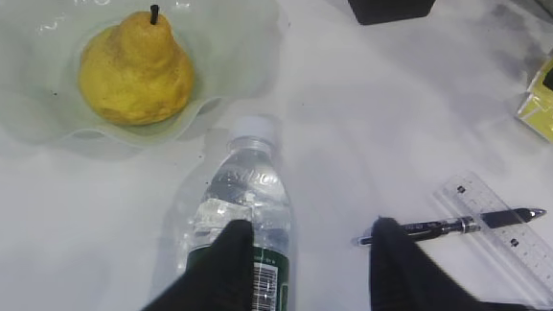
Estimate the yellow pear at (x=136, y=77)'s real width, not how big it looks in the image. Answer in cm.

Around 6.8cm, I'd say.

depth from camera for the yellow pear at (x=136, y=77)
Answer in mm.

297mm or so.

